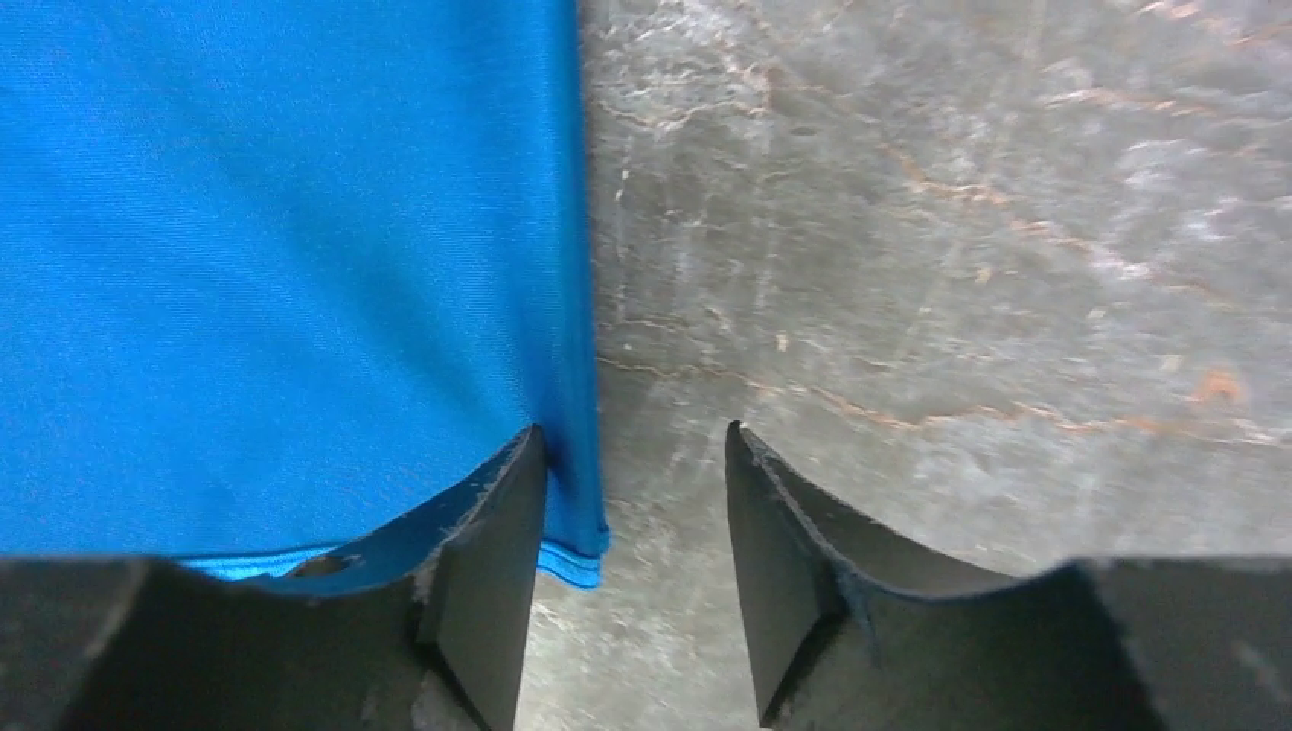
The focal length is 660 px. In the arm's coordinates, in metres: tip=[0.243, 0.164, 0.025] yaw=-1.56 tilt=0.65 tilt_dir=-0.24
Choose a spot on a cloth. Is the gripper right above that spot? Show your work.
Cloth: at (297, 259)
Spot straight below the gripper: (622, 416)
Error right in the image ≈ -0.071 m
Error up in the image ≈ 0.041 m
Image right, in the arm's axes = (cos(yaw), sin(yaw)) = (cos(-1.56), sin(-1.56)) = (0.011, -1.000)
Image up, in the arm's axes = (-sin(yaw), cos(yaw)) = (1.000, 0.011)
Move = error right × image right + error up × image up = -0.071 × (0.011, -1.000) + 0.041 × (1.000, 0.011) = (0.040, 0.071) m
New position = tip + move = (0.243, 0.164) + (0.040, 0.071) = (0.283, 0.235) m
Distance to move = √(0.040² + 0.071²) = 0.081 m
Lined up (within 0.02 m)? 0.081 ≥ 0.02, so no
